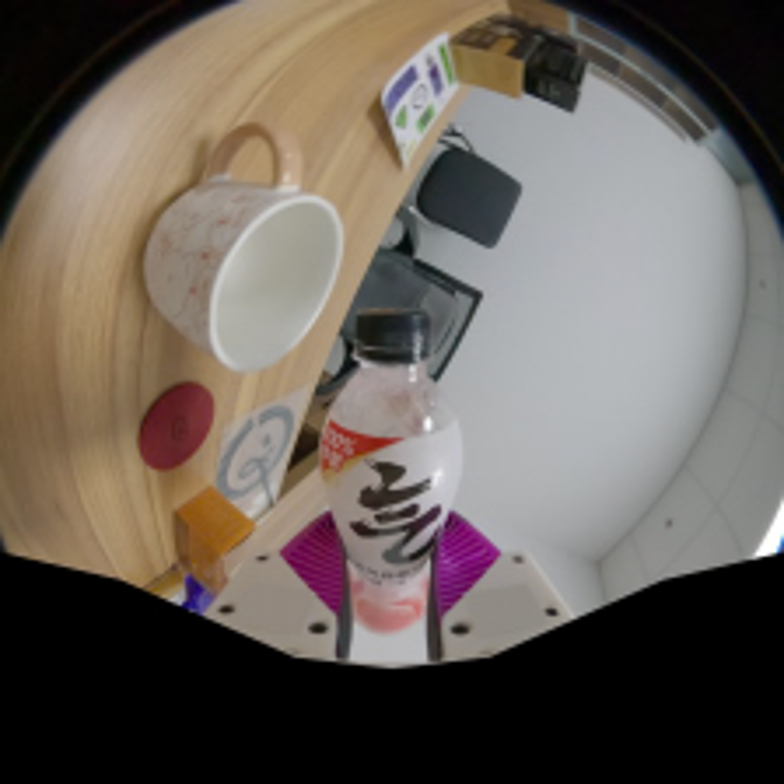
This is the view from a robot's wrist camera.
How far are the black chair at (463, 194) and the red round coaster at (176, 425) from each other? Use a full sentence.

The red round coaster at (176, 425) lies at a distance from the black chair at (463, 194) of about 49.1 inches.

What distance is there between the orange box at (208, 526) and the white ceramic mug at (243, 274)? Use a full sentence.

The actual distance between the orange box at (208, 526) and the white ceramic mug at (243, 274) is close to 10.0 inches.

